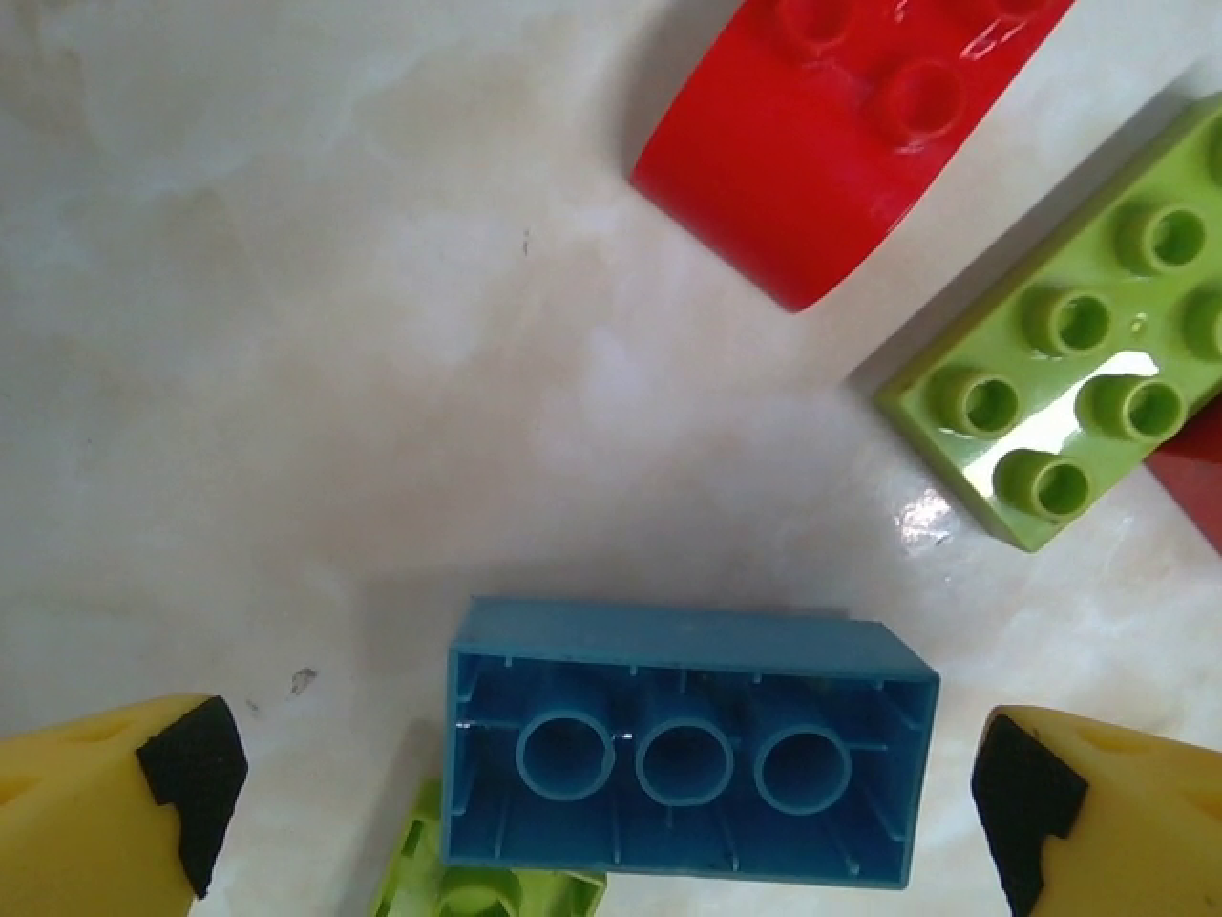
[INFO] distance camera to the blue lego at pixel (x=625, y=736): 10.6 cm
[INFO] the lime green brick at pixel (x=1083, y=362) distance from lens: 10.5 cm
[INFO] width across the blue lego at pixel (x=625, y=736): 3.6 cm
